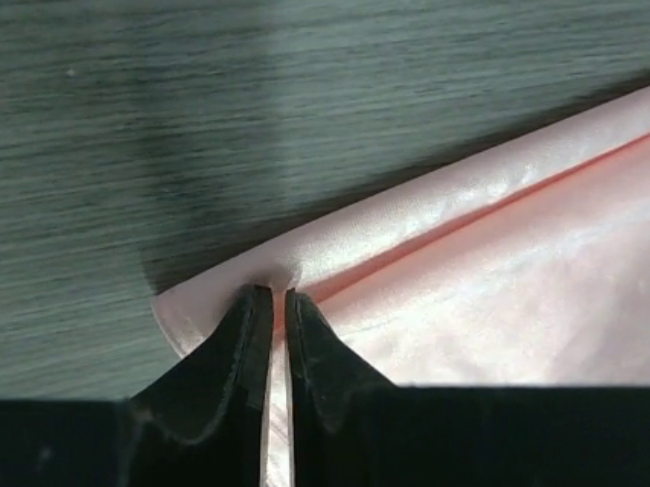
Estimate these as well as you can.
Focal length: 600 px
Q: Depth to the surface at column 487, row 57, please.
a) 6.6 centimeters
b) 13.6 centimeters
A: b)
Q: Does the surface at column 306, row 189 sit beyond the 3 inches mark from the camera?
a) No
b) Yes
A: b)
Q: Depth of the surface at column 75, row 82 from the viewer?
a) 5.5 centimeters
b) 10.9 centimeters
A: b)
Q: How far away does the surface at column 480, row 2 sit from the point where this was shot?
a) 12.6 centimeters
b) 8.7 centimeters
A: a)
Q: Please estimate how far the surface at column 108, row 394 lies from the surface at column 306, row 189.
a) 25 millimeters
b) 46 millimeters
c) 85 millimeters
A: c)
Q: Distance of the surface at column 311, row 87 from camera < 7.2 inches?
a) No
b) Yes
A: b)
